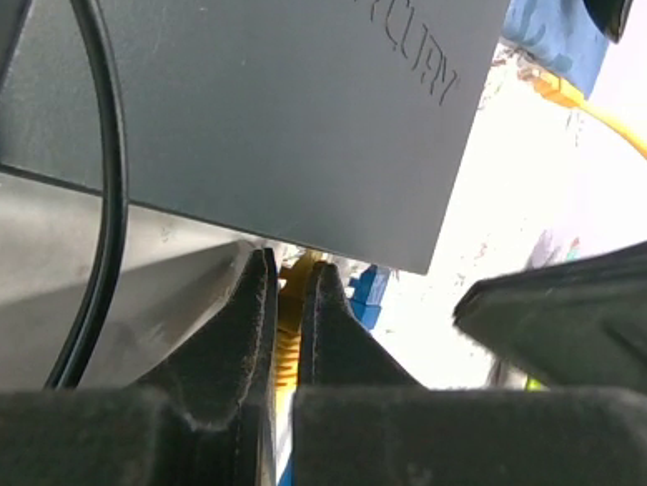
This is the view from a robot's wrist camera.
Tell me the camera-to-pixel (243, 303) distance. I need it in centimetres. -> 11.3
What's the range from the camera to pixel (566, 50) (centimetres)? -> 37.0
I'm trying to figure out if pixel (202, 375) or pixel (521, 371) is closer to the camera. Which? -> pixel (202, 375)
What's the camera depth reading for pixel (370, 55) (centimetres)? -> 12.2
